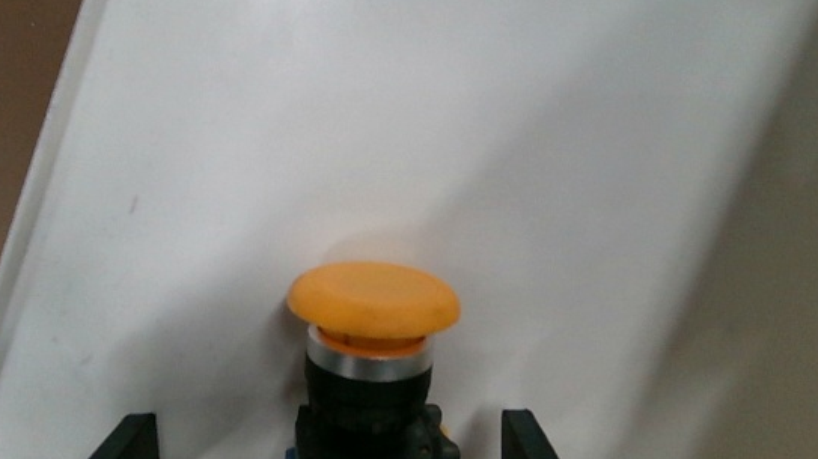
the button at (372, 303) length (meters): 0.04
